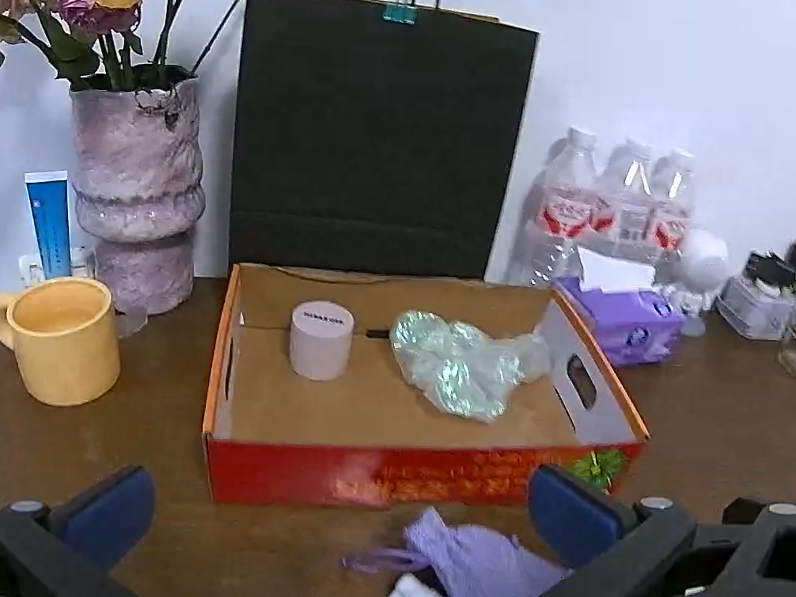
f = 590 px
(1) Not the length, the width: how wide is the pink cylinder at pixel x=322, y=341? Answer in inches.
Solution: 2.1
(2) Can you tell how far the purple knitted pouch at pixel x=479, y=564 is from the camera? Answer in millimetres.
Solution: 337
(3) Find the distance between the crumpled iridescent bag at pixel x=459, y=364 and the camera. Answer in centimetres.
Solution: 49.6
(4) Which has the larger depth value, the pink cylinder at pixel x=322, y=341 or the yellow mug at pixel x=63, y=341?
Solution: pink cylinder
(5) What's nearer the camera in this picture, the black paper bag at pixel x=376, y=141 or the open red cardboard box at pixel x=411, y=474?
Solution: open red cardboard box
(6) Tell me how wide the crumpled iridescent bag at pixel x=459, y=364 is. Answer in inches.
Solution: 4.8
